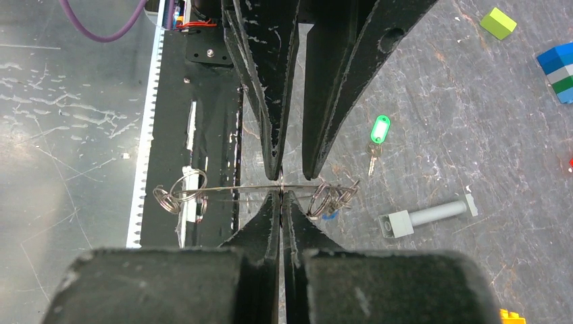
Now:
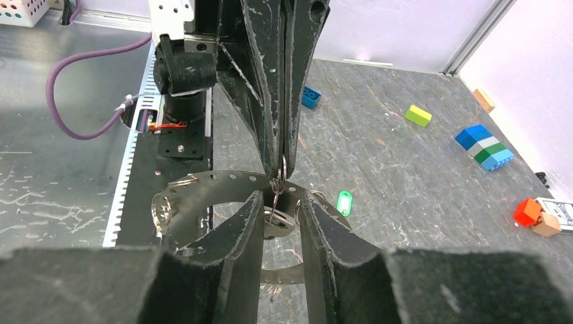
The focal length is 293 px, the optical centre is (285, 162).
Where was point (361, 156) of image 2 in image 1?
[411, 74]
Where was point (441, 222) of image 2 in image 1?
[482, 159]
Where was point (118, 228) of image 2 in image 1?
[151, 137]
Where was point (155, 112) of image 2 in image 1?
[182, 2]
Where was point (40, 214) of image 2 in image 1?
[80, 117]
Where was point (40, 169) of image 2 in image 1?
[71, 69]
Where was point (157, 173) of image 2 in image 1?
[186, 81]
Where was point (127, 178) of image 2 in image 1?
[156, 84]
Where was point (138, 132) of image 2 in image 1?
[164, 29]
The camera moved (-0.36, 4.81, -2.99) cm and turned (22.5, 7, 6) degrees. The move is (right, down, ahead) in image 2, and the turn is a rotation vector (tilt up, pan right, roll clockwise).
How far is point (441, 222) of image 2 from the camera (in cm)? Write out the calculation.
In image 1: (482, 159)
Lens distortion: small
Without the rotation = (482, 159) rotated by (-22.5, -7, -6) degrees = (448, 256)
Shift in y = 256 - 222 = 34 px
Pixels from centre = 256 - 162 = 94 px
Depth = (focal length * move down - pixels from centre * move ahead) / shift = (293 * 4.81 - 94 * (-2.99)) / 34 = (1409.33 - (-281.06)) / 34 = 1690.39 / 34 = 49.7 cm
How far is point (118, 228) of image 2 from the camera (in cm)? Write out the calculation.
In image 1: (151, 137)
Lens distortion: small
Without the rotation = (151, 137) rotated by (-22.5, -7, -6) degrees = (99, 276)
Shift in y = 276 - 228 = 48 px
Pixels from centre = 276 - 162 = 114 px
Depth = (focal length * move down - pixels from centre * move ahead) / shift = (293 * 4.81 - 114 * (-2.99)) / 48 = (1409.33 - (-340.86)) / 48 = 1750.19 / 48 = 36.5 cm
